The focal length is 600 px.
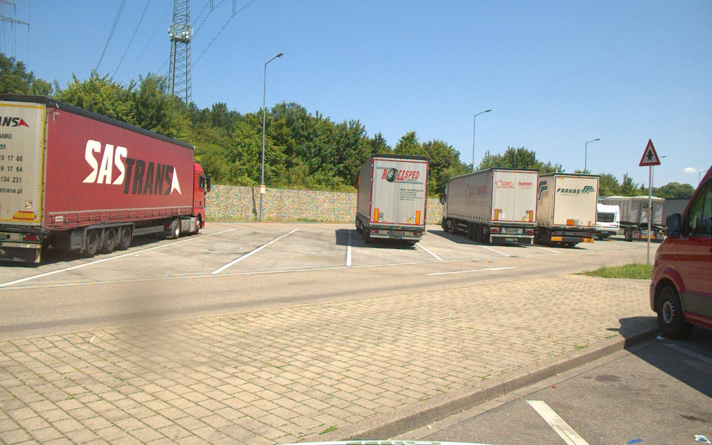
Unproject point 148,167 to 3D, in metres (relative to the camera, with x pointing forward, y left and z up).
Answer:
(21.84, 7.79, 1.77)

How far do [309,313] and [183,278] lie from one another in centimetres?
677

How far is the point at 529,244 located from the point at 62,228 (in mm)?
25191

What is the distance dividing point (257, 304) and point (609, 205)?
134ft

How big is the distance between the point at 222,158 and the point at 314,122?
12310mm

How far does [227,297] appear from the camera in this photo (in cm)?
1068

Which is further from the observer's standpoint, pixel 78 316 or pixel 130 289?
pixel 130 289

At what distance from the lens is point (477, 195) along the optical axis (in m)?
35.5

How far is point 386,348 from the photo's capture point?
21.3ft

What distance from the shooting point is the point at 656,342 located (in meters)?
7.68

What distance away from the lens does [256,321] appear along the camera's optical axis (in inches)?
304

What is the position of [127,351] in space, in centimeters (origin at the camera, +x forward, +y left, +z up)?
(595, 233, -126)

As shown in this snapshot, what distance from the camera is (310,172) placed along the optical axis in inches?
2242

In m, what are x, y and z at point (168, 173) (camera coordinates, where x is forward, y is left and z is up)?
(24.30, 7.82, 1.76)

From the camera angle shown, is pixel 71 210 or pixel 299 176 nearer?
pixel 71 210

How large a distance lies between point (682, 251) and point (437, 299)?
12.7 feet

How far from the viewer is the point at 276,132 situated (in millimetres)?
55584

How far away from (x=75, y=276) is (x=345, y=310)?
27.1 ft

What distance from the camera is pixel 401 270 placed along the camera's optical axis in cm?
1728

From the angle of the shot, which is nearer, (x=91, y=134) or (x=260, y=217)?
(x=91, y=134)

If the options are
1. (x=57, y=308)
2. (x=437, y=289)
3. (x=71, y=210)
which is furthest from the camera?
(x=71, y=210)

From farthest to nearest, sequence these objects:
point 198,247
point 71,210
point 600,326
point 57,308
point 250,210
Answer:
point 250,210
point 198,247
point 71,210
point 57,308
point 600,326

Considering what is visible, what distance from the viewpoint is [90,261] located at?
16863 millimetres
